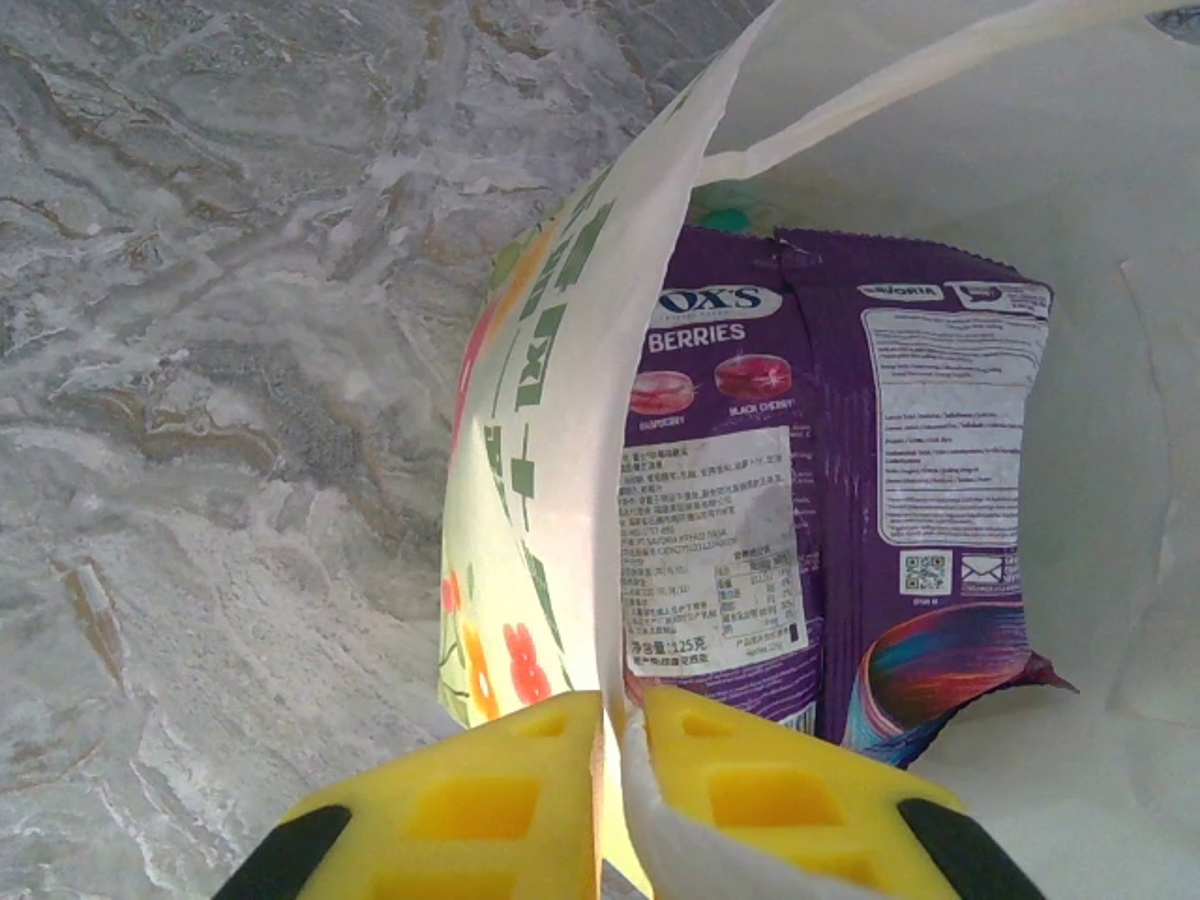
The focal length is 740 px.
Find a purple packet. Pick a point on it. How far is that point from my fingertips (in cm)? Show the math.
Where the fingertips would meet: at (619, 727), depth ≈ 9.3 cm
Purple packet: at (927, 332), depth ≈ 18.6 cm
Ahead = object depth - fingertip depth = 18.6 - 9.3 = 9.3 cm
Right of the fingertips ≈ 7.9 cm
Down from the fingertips ≈ -6.5 cm
Distance = √(ahead² + right² + down²) = √(9.3² + 7.9² + (-6.5)²) = 13.8 cm
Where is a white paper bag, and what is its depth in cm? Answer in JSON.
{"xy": [1026, 135], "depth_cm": 18.5}
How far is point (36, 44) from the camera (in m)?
0.310
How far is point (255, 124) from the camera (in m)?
0.335
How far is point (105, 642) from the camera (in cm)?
29.1
